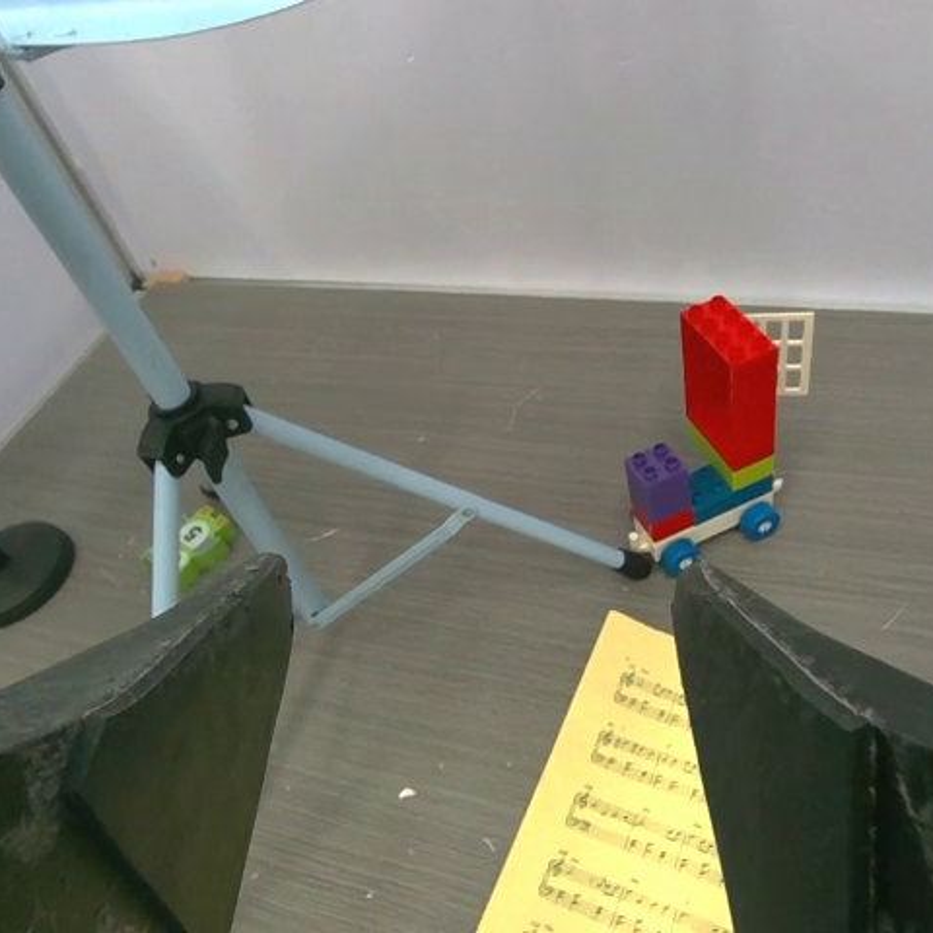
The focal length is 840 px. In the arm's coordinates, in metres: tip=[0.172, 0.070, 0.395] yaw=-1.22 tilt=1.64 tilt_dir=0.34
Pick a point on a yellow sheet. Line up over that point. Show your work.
Yellow sheet: pixel (613, 860)
Spot straight below the gripper: below the picture
Gap right in the picture ≈ -0.010 m
Gap up in the picture ≈ 0.084 m
Picture right, in the arm's axes = (cos(yaw), sin(yaw)) = (cos(-1.22), sin(-1.22)) = (0.344, -0.939)
Picture up, in the arm's axes = (-sin(yaw), cos(yaw)) = (0.939, 0.344)
Move = gap right × picture right + gap up × picture up = -0.010 × (0.344, -0.939) + 0.084 × (0.939, 0.344) = (0.075, 0.038) m
New position = tip + move = (0.172, 0.070) + (0.075, 0.038) = (0.247, 0.108) m
Distance to move = √(0.075² + 0.038²) = 0.084 m
Lined up to begin with (within 0.02 m)? 0.084 ≥ 0.02, so no
